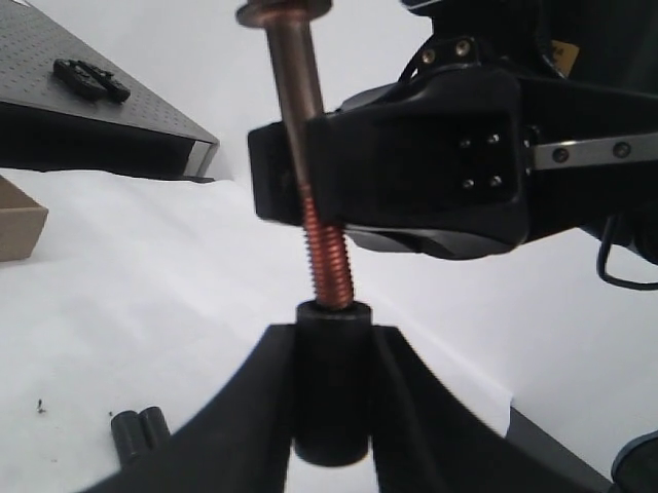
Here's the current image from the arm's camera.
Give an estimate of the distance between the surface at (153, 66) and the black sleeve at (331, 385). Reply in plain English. Roughly 0.974m.
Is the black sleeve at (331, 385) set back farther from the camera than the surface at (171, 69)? no
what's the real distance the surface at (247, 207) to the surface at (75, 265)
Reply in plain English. I'd say 0.396m.
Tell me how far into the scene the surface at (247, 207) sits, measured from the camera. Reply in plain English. The depth is 0.851m.
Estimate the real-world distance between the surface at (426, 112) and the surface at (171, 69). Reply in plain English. It's about 0.920m.
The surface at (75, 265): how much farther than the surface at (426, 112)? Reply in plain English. Roughly 0.349m.
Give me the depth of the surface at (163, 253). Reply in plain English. The surface at (163, 253) sits about 0.575m away.
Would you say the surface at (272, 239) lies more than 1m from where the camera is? no
